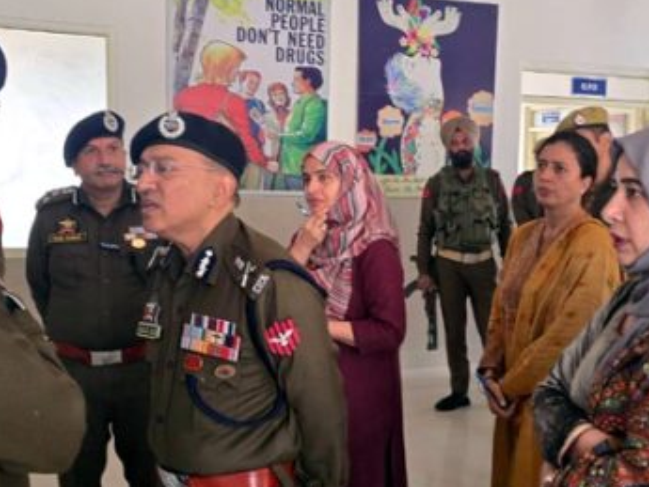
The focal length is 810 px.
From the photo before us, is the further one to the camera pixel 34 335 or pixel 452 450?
pixel 452 450

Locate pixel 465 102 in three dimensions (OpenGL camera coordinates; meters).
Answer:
(0.98, 0.98, -5.70)

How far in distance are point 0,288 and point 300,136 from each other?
422cm

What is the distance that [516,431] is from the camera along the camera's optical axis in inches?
92.0

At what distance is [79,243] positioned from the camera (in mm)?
2831

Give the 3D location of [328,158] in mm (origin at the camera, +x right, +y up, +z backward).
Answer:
(11, 256, -2473)

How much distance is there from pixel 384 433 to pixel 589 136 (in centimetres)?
123

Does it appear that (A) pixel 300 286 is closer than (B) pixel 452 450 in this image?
Yes

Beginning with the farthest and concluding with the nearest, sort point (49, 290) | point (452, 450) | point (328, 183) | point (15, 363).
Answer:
point (452, 450)
point (49, 290)
point (328, 183)
point (15, 363)

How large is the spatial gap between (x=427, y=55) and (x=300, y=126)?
1056mm

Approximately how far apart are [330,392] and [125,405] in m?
1.22

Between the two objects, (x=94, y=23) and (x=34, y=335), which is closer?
(x=34, y=335)

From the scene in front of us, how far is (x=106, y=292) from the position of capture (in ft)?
9.10

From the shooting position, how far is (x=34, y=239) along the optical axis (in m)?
2.93

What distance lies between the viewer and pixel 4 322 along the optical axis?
1.07m

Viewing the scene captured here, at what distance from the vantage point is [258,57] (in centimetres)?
508

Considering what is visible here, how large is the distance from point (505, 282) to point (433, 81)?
328 centimetres

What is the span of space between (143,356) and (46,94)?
242 centimetres

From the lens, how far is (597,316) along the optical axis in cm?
163

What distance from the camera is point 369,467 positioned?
241 cm

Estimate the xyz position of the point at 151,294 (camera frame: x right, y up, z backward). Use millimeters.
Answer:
(-423, -125, -1972)

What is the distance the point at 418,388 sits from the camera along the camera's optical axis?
17.9 ft

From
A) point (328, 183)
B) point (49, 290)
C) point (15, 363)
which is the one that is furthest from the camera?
point (49, 290)
